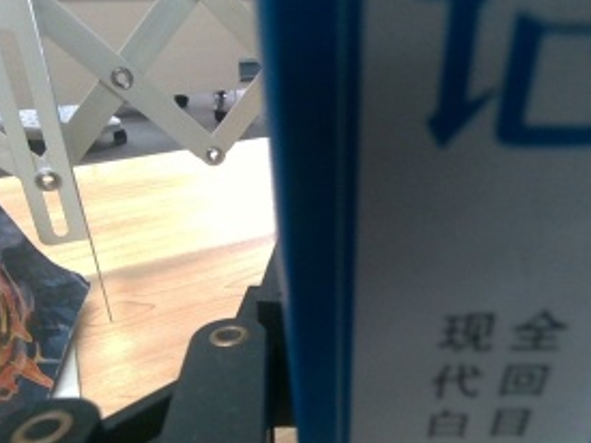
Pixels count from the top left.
Say how far the point at (x=153, y=299) is from the point at (x=71, y=87).
1. 51 inches 2. 240 inches 3. 143 inches 4. 85 inches
1.
How far is the point at (x=155, y=194) from where the picture was taken?
1. 14 inches 2. 8 inches
1.
How far is the point at (x=130, y=3) from me, looking through this camera?
1. 14 inches 2. 51 inches 3. 27 inches 4. 7 inches
2.
Depth to the point at (x=97, y=379), please.
1. 8 inches 2. 14 inches
1.
For the log: distance between the point at (x=175, y=108) and the point at (x=11, y=401)?
1. 6 inches 2. 3 inches 3. 11 inches 4. 2 inches
1.
More than 6.5 inches between the camera and the point at (x=175, y=108)?
1. Yes 2. No
1.
What distance separates the point at (x=97, y=379) from the point at (x=155, y=194)?
1. 7 inches 2. 4 inches 3. 2 inches
1.
